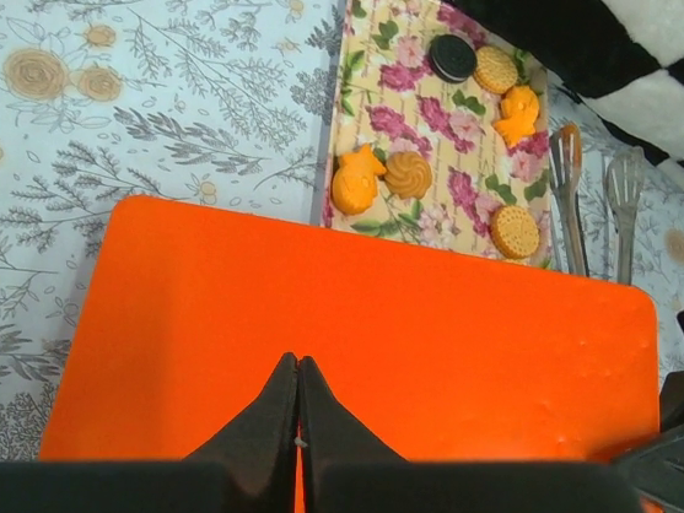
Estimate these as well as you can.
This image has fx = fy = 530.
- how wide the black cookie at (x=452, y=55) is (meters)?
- 0.047 m
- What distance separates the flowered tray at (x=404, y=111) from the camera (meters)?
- 0.455 m
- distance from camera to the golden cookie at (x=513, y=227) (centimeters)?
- 45.6 cm
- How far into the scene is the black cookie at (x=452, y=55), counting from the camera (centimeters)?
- 47.8 cm
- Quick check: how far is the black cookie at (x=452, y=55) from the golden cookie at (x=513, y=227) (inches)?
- 6.6 in
